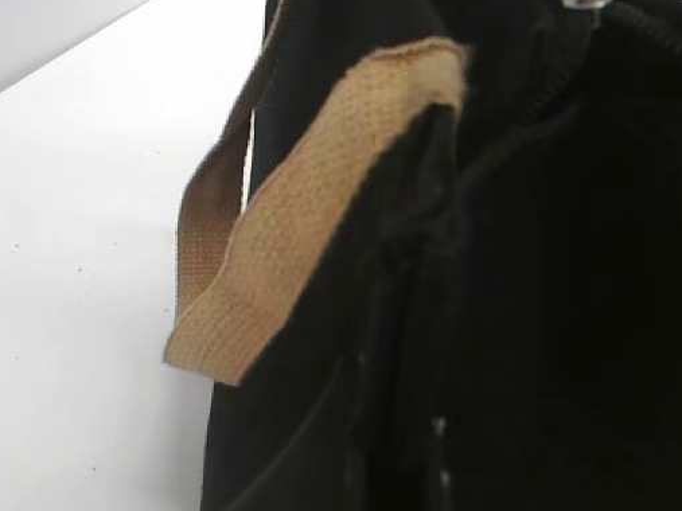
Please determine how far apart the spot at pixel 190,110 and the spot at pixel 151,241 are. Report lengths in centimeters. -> 17.0 centimeters
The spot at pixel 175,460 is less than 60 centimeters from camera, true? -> Yes
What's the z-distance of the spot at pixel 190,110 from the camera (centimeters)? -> 52.2 centimeters
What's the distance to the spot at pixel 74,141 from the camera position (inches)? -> 19.1 inches
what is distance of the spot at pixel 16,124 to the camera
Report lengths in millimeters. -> 505 millimeters
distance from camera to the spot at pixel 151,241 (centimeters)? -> 38.9 centimeters
